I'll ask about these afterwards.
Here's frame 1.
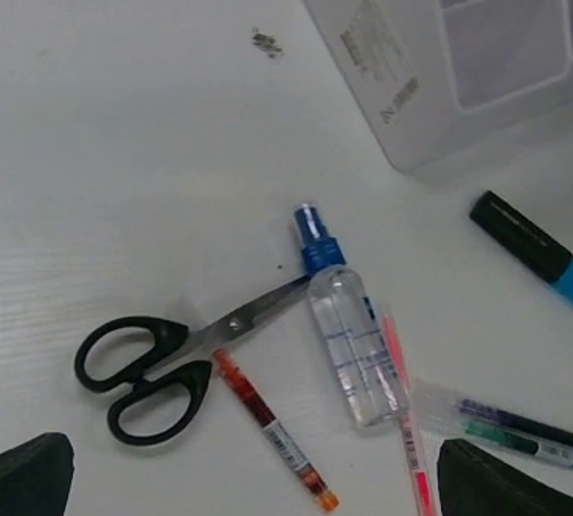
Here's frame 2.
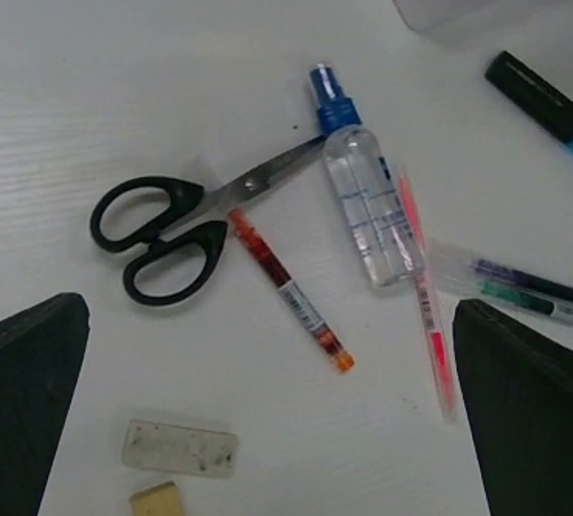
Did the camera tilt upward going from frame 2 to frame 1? yes
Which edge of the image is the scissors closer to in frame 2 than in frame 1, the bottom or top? top
